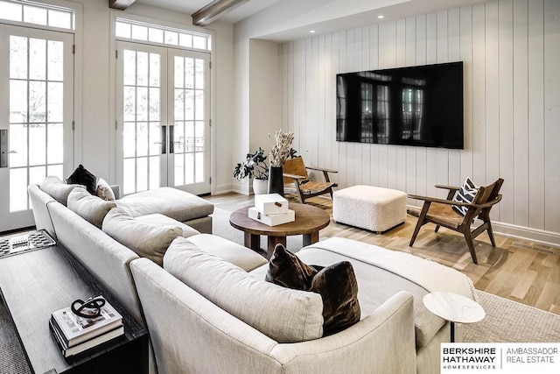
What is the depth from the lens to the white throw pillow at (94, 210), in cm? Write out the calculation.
Edge pixels: (70, 192), (106, 214)
Physical size across the line of sight: about 24.6 cm
Size in the image = sqrt((106 - 70)^2 + (214 - 192)^2) = 42 px
Focal length: about 390 px
Depth = focal length * physical size / size in the image = 390 * 24.6 / 42 = 228.4 cm
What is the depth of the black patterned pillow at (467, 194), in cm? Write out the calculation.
Edge pixels: (473, 181), (456, 212)
Physical size across the line of sight: about 34.7 cm
Size in the image = sqrt((473 - 456)^2 + (212 - 181)^2) = 35 px
Depth = focal length * physical size / size in the image = 390 * 34.7 / 35 = 386.7 cm
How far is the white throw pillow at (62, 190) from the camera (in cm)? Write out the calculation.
Edge pixels: (47, 176), (84, 189)
Physical size across the line of sight: about 29.4 cm
Size in the image = sqrt((84 - 47)^2 + (189 - 176)^2) = 39 px
Depth = focal length * physical size / size in the image = 390 * 29.4 / 39 = 294.0 cm
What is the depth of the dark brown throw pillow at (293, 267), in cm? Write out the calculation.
Edge pixels: (269, 258), (313, 277)
Physical size across the line of sight: about 17.0 cm
Size in the image = sqrt((313 - 269)^2 + (277 - 258)^2) = 48 px
Depth = focal length * physical size / size in the image = 390 * 17.0 / 48 = 138.1 cm
